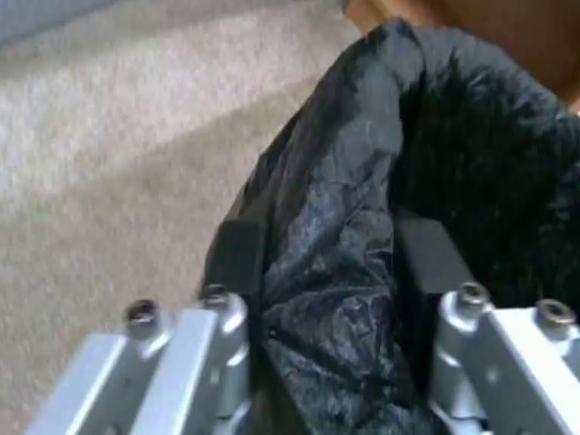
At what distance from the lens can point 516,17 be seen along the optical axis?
86.4cm

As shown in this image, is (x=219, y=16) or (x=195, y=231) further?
(x=219, y=16)

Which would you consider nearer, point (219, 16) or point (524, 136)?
point (524, 136)

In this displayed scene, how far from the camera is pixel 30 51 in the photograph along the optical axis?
1.256 ft

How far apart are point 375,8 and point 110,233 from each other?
2.012 ft

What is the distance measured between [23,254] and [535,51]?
1015mm

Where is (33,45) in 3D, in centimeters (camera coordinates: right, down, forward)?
(-26.7, -13.4, 38.6)

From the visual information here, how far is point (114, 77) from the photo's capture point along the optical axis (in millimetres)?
422

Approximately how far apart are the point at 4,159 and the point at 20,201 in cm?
3.5

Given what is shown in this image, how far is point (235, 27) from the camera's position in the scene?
571mm

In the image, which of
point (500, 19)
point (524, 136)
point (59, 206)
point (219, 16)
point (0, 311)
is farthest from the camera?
point (500, 19)

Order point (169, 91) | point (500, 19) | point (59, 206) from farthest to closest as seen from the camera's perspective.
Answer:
point (500, 19) → point (169, 91) → point (59, 206)

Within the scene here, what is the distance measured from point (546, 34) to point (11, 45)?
0.99 metres

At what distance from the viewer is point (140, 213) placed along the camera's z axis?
36.8 centimetres

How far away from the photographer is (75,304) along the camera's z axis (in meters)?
0.31

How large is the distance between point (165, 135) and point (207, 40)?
6.18 inches

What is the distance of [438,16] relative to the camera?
0.85 metres

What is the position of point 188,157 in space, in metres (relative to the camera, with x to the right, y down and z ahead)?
(-0.115, -0.051, 0.425)

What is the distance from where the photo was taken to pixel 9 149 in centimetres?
33.3

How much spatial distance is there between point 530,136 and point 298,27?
0.53 meters

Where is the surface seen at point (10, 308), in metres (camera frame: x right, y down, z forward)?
(-0.213, 0.052, 0.283)

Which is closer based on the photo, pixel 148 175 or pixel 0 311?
pixel 0 311

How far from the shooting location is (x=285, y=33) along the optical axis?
2.064ft
